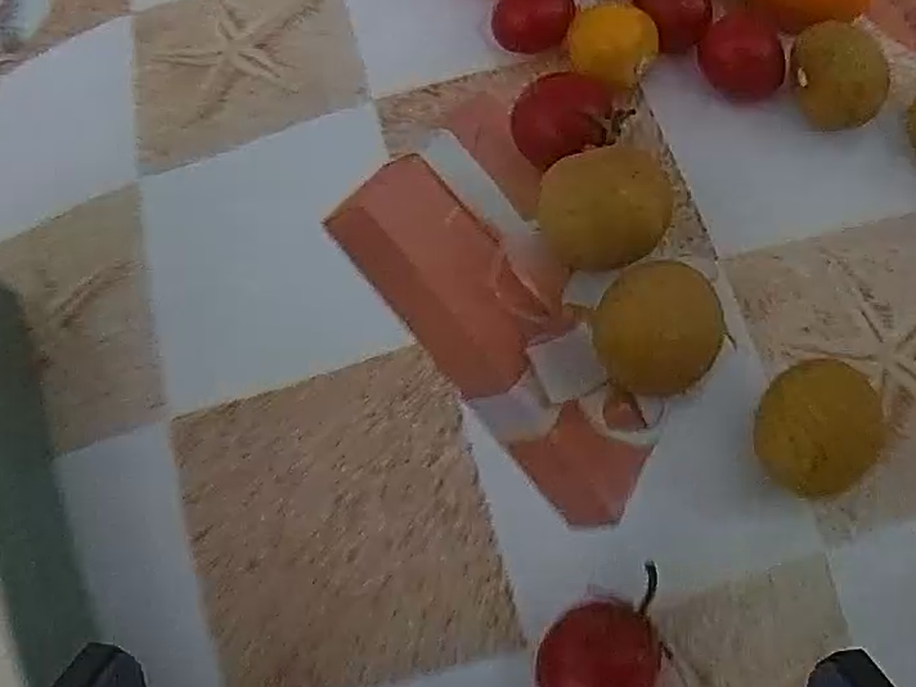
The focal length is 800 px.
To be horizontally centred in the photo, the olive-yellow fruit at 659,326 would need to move left.
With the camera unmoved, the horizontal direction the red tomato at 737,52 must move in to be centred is left.
